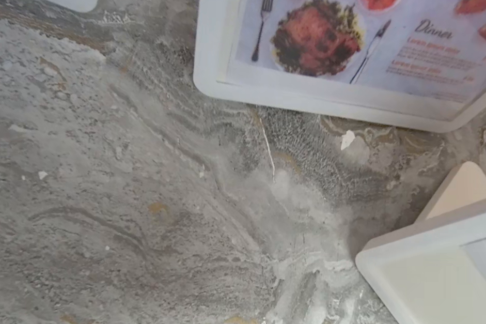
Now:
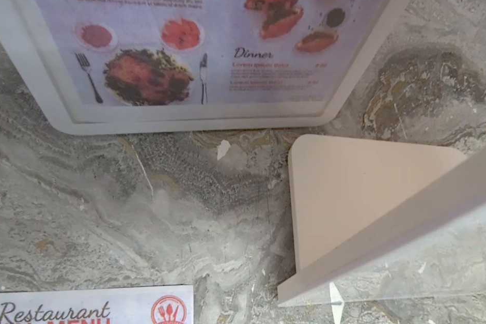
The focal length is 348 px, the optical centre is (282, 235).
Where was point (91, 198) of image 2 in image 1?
[212, 166]
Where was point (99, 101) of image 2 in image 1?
[254, 58]
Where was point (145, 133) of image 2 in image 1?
[275, 108]
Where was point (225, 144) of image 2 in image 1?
[350, 135]
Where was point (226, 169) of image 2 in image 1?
[348, 161]
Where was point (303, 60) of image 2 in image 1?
[477, 48]
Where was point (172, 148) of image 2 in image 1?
[298, 128]
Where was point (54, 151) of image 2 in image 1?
[183, 109]
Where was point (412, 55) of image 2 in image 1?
out of view
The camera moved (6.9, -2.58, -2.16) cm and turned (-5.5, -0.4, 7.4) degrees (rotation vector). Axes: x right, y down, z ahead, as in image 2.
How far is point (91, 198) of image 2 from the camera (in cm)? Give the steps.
Same point in image 1: (212, 166)
Lens distortion: small
With the camera's turn undone = (212, 166) rotated by (5.5, 0.4, -7.4) degrees = (202, 140)
Disparity in x = 202 - 91 = 111 px
Pixels from centre = 202 - 282 = -80 px
Depth = (focal length × move right - pixels from centre × move ahead) / disparity = (348 × 6.9 - (-80) × (-2.16)) / 111 = (2401.2 - 172.8) / 111 = 2228.4 / 111 = 20.1 cm
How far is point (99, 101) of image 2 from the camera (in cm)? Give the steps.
Same point in image 1: (254, 58)
Lens distortion: small, but non-square pixels can throw off triangulation
Depth ≈ 17.2 cm
